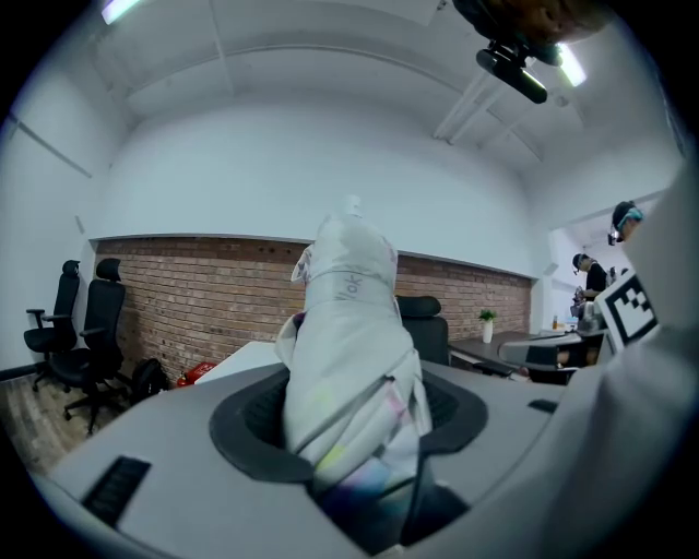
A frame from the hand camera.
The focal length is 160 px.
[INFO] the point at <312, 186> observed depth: 102.3 cm.
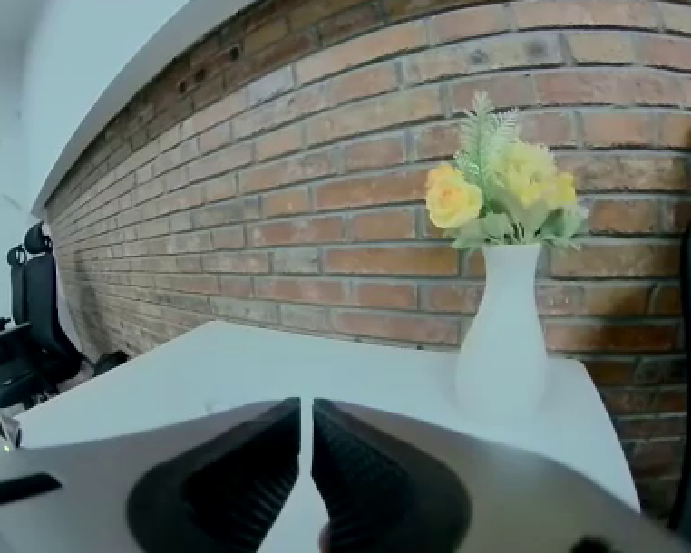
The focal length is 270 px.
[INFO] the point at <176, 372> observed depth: 45.0 cm.
